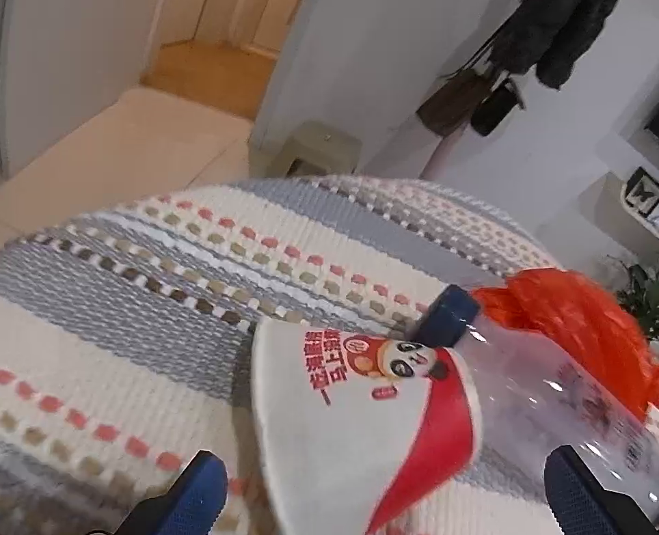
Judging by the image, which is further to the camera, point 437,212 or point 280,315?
point 437,212

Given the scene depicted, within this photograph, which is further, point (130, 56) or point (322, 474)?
point (130, 56)

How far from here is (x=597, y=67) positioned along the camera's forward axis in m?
1.216

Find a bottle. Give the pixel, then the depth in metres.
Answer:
[558, 407], 0.159 metres

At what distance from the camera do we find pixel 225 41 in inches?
109.40

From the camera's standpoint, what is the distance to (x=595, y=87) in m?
1.262

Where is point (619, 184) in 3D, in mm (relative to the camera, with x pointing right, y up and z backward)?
(1172, 400, -1430)

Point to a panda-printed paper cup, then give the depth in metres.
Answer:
(366, 420), 0.131 metres

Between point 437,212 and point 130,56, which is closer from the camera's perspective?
point 437,212

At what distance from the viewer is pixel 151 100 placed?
1847mm

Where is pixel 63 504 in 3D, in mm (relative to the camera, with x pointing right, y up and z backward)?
(-99, -76, -110)

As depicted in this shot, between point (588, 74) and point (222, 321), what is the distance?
1.641m

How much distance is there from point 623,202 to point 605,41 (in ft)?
2.190

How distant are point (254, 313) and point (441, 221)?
18.6 cm

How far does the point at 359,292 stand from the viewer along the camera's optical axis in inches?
9.08

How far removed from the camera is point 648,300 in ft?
4.663

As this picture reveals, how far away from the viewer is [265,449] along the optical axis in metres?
0.130

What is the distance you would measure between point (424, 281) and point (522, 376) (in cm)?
10.4

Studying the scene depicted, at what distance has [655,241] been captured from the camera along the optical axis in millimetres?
1527
